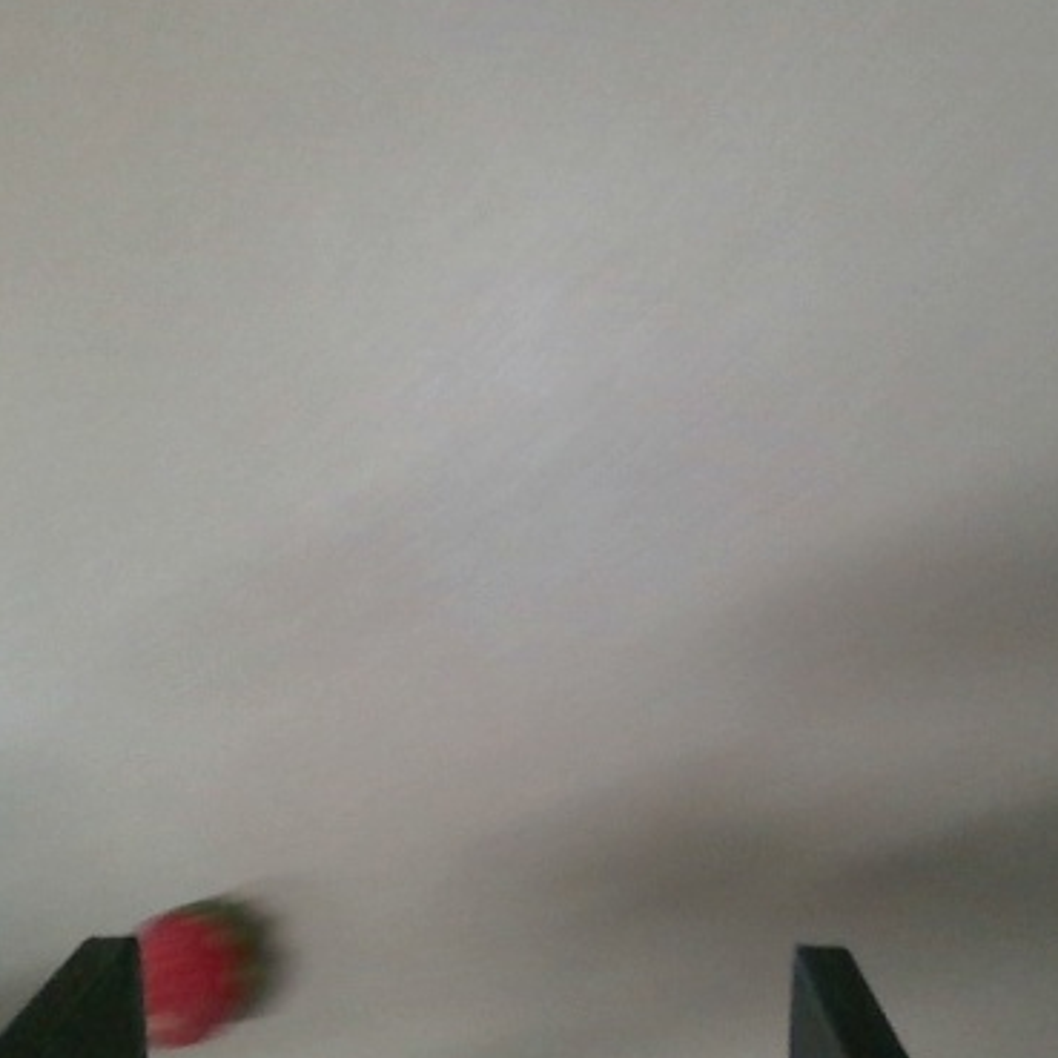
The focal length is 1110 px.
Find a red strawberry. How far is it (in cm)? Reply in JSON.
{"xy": [207, 953], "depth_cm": 27.2}
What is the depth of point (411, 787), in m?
0.260
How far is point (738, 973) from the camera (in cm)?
24.4
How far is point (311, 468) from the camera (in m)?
0.259
